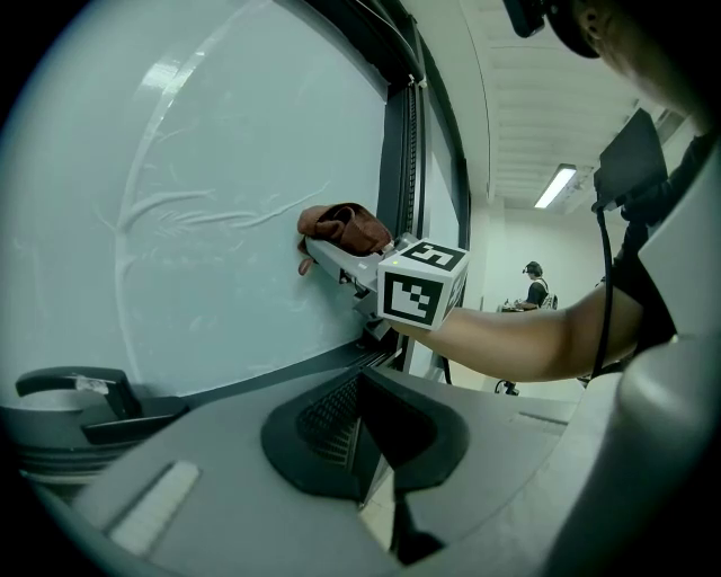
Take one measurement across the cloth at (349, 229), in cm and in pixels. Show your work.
Physical size ≈ 10.9 cm
Opposite edges: (297, 229), (386, 229)
Size in the image = 386 - 297 = 89 px
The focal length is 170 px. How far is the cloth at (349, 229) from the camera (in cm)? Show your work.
Depth = focal length × physical size / size in the image = 170 × 10.9 / 89 = 20.8 cm
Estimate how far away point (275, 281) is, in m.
0.209
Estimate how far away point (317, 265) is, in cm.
26.2
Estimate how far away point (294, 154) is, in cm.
19.5
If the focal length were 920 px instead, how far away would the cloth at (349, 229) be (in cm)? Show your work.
Depth = focal length × physical size / size in the image = 920 × 10.9 / 89 = 112.7 cm
